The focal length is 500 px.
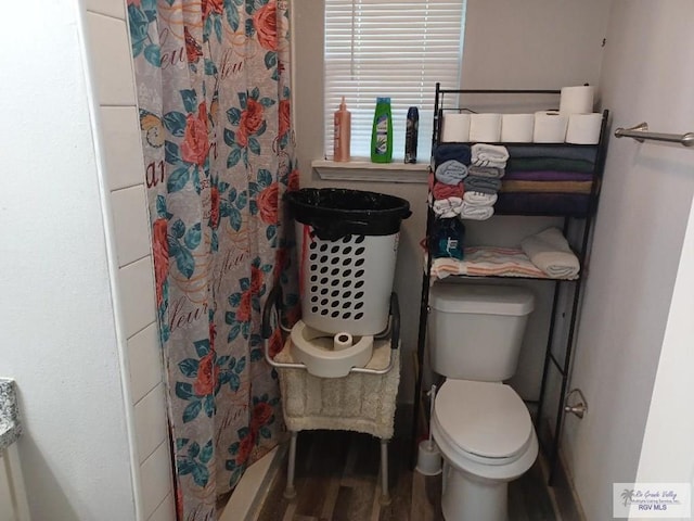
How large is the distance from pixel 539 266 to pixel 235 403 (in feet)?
3.83

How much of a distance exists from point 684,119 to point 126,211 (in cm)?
121

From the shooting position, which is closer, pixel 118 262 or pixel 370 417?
pixel 118 262

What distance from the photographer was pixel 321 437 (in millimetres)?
2234

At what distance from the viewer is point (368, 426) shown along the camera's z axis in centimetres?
186

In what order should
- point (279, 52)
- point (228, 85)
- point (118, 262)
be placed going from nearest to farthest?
point (118, 262), point (228, 85), point (279, 52)

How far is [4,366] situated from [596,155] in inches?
67.5

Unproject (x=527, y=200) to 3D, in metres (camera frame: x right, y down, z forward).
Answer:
(0.61, -0.20, 1.70)

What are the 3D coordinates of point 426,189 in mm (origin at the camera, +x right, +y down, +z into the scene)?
(327, -291, 2057)

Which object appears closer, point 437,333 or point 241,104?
point 241,104

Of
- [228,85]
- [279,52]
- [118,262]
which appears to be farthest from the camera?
[279,52]

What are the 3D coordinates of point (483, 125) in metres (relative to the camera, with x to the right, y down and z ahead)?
(0.46, -0.46, 1.69)

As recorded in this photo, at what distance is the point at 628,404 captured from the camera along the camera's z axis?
135cm

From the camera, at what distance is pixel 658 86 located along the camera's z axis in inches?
51.3

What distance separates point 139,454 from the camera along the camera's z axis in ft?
3.24

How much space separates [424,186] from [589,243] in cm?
65

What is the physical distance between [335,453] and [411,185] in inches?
46.3

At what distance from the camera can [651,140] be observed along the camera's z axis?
49.0 inches

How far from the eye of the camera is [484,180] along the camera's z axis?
1657 mm

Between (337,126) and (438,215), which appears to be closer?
(438,215)

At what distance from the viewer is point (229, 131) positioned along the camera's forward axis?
5.12ft

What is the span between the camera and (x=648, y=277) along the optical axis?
1273 mm

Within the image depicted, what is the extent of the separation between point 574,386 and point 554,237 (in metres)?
0.56
